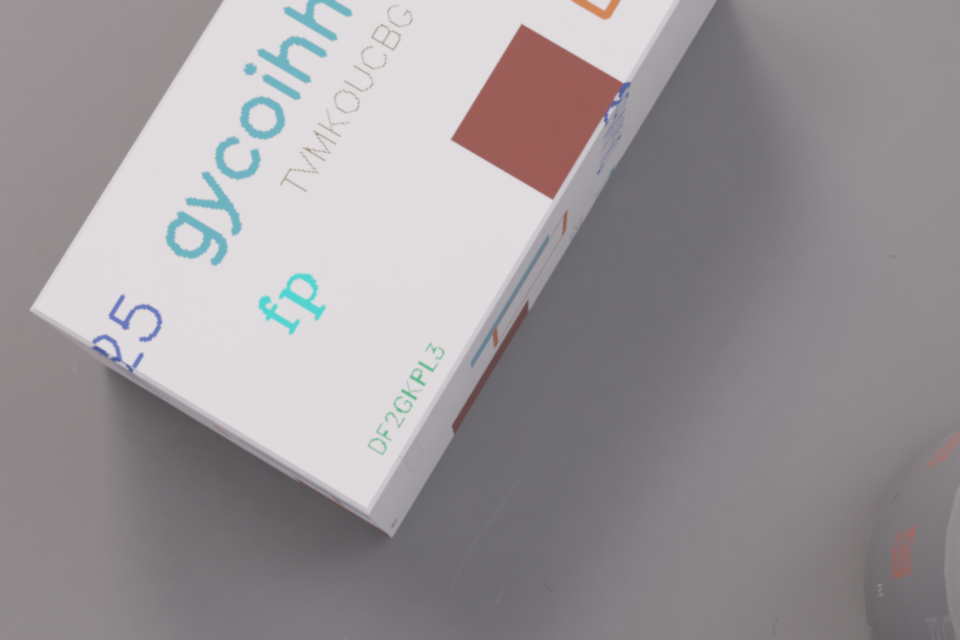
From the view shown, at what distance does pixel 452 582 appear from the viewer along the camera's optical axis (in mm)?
529

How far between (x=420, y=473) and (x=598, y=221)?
0.225 feet

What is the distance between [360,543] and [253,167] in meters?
0.103

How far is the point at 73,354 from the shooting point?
537 millimetres

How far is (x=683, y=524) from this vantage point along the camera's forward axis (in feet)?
1.739

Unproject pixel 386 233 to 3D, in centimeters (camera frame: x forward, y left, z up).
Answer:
(45.6, 1.6, 1.5)

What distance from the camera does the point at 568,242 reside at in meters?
0.532

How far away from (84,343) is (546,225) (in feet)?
0.270

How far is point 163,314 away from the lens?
1.492 ft

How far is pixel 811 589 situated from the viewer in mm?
528

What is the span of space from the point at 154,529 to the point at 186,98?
10.9 centimetres

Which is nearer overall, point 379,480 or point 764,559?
point 379,480

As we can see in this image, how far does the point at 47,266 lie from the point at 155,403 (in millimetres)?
36

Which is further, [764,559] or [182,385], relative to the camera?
[764,559]

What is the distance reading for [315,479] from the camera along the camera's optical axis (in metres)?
0.451

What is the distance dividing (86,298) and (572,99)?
9.0cm

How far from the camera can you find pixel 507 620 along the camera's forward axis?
528 mm

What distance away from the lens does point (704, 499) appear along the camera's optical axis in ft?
1.741

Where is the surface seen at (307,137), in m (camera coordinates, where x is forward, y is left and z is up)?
(0.458, 0.030, 0.031)

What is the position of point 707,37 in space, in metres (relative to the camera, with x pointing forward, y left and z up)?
(0.543, -0.047, 0.058)
